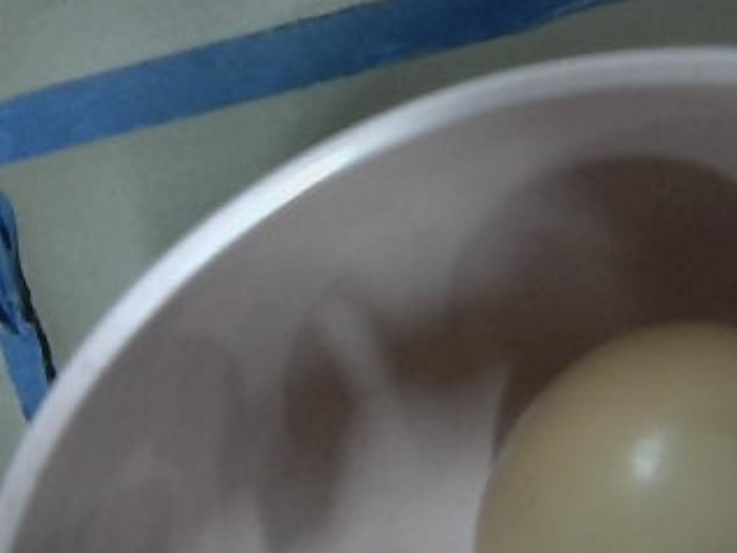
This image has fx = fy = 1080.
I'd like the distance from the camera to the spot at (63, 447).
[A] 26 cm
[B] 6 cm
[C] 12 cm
C
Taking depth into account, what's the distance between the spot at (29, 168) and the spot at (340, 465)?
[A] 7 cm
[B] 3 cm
A
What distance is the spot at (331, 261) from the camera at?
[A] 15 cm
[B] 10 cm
A
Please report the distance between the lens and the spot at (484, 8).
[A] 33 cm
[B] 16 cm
B
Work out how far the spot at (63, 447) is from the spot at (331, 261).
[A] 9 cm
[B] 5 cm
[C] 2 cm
B
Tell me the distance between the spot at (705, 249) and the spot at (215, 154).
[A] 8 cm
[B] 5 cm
A
